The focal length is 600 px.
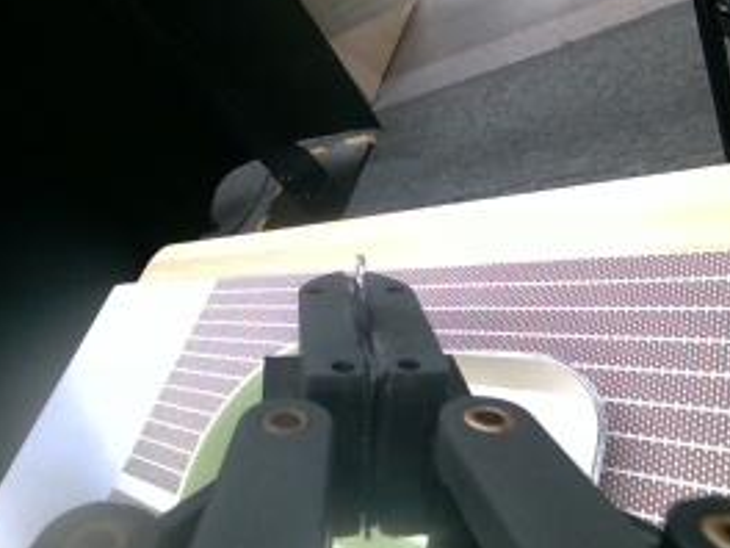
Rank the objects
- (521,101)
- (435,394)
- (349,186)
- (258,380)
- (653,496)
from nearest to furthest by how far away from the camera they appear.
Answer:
(435,394) → (653,496) → (258,380) → (521,101) → (349,186)

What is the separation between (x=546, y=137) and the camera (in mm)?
1296

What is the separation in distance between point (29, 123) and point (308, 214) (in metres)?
0.71

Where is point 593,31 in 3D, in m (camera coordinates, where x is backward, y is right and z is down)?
(-1.416, 0.504, -0.542)

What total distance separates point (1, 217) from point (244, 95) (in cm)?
64.1

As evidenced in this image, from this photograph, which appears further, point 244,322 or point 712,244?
point 244,322

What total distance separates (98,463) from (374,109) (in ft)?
5.05

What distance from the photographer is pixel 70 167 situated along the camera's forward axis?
1.27 metres

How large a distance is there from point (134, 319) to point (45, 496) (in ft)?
0.49

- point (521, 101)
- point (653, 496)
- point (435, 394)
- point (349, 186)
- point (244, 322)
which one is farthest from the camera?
point (349, 186)

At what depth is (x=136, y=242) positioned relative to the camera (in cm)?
141.0

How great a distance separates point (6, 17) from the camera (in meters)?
1.16

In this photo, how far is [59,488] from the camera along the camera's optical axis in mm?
405

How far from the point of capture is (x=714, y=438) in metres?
0.20

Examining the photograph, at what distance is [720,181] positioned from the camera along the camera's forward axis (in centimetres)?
27.8

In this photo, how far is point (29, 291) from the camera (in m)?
1.19

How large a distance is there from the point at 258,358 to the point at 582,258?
18.9cm

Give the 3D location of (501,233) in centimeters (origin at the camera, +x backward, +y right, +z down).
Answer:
(-32.3, 7.0, -2.1)

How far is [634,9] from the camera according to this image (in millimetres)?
1383

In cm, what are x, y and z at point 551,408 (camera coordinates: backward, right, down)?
(-23.3, 6.9, 5.0)

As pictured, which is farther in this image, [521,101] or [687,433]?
[521,101]

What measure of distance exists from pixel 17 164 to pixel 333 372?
1336mm

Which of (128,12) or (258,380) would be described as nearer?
(258,380)
